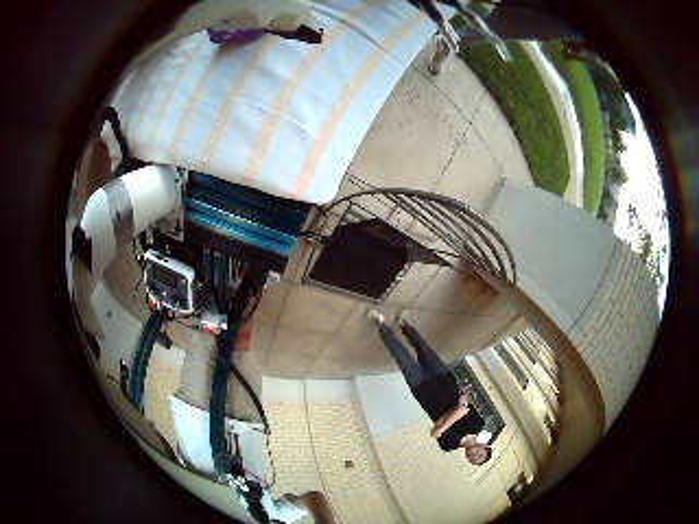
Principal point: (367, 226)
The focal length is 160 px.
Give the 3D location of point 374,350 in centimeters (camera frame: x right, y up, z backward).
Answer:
(12.8, -145.2, -196.5)

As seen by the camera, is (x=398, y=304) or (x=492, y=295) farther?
(x=492, y=295)

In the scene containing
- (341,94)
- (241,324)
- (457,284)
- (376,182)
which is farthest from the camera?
(457,284)

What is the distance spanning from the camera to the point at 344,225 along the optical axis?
1.690 ft

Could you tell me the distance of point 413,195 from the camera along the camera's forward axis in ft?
0.816

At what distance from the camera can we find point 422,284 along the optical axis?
150.8 centimetres

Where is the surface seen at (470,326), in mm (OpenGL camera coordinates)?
(2041, -1627, -2611)

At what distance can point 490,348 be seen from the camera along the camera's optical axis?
4117 millimetres

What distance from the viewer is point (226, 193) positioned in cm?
21.1

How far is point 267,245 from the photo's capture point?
27.4 centimetres

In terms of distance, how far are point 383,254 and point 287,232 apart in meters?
0.410

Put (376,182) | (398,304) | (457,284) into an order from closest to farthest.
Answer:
(376,182)
(398,304)
(457,284)

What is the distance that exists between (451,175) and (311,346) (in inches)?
81.85

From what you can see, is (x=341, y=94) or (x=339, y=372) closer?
(x=341, y=94)

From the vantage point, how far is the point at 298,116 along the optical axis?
5.84 inches

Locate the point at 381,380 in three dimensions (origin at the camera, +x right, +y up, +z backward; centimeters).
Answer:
(30.5, -262.5, -251.4)

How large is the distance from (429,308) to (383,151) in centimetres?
170.1

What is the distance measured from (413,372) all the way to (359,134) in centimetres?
153.6

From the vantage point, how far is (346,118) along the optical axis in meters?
0.164

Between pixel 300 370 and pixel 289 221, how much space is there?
8.329ft

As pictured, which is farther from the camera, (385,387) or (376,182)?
(385,387)

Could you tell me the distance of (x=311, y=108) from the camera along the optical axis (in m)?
0.147

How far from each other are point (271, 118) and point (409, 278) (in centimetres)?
143.2
